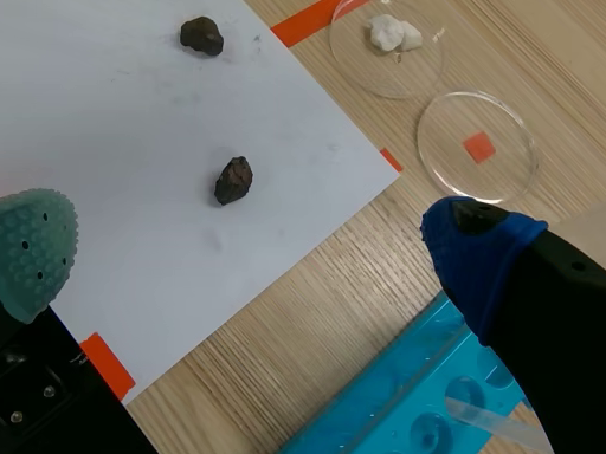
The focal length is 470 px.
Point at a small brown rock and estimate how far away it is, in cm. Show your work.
Pixel: (199, 34)
Opposite edges: (181, 26), (222, 41)
Apparent size = √((222 − 181)² + (41 − 26)²) = 44 px
True size ≈ 2.8 cm
Distance from the camera = focal length × true size / apparent size = 470 × 2.8 / 44 = 29.9 cm
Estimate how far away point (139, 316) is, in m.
0.245
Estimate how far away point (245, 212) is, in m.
0.275
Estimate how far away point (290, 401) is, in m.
0.247
